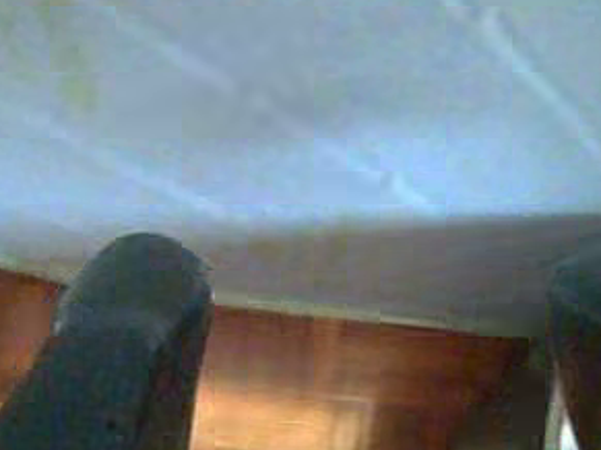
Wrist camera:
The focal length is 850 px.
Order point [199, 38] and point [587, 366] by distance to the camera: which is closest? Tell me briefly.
Point [587, 366], it seems.

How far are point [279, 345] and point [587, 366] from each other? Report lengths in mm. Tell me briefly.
Estimated: 615 mm.

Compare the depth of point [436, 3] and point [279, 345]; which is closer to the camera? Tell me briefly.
point [436, 3]

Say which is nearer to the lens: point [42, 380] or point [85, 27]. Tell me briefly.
Point [42, 380], I think.

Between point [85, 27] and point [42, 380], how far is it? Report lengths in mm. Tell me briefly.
~282 mm

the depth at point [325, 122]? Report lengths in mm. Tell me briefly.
Close to 391 mm.

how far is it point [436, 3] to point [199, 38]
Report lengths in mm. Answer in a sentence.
It comes to 94 mm.

